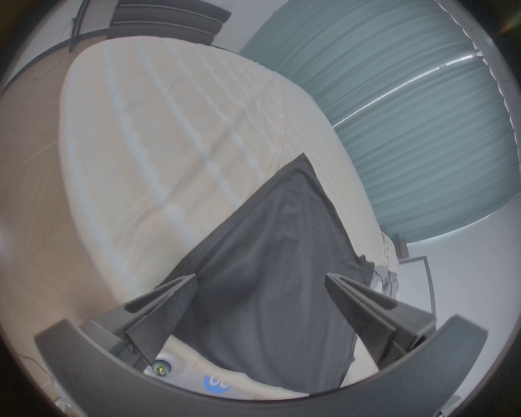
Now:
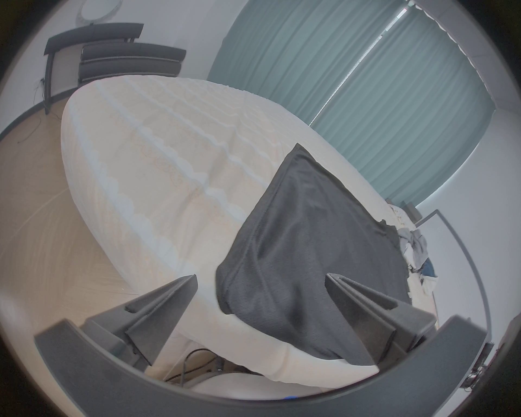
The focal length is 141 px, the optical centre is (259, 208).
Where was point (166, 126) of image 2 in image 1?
[150, 115]
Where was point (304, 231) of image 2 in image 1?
[257, 265]
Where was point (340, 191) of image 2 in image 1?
[329, 217]
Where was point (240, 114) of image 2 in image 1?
[250, 103]
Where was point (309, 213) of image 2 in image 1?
[273, 245]
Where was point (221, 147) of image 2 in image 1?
[202, 150]
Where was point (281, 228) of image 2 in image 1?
[230, 260]
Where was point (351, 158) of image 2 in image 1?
[364, 175]
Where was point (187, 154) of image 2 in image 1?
[158, 158]
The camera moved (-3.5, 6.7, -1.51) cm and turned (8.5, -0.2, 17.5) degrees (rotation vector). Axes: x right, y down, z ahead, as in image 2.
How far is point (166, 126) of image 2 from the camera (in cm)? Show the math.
Same point in image 1: (150, 115)
Lens distortion: too large to triangulate
Depth by eye ≈ 16.5 cm
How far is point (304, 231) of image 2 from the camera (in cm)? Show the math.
Same point in image 1: (257, 265)
Lens distortion: small
With the camera's turn undone = (257, 265) rotated by (-8.5, 0.2, -17.5) degrees = (279, 288)
Disparity in y = 288 − 231 = 57 px
Pixels from centre = 288 − 208 = 80 px
Depth = (focal length × move down − pixels from centre × move ahead) ÷ disparity = (141 × 6.7 − 80 × (-1.51)) ÷ 57 = (944.7 − (-120.8)) ÷ 57 = 1065.5 ÷ 57 = 18.7 cm
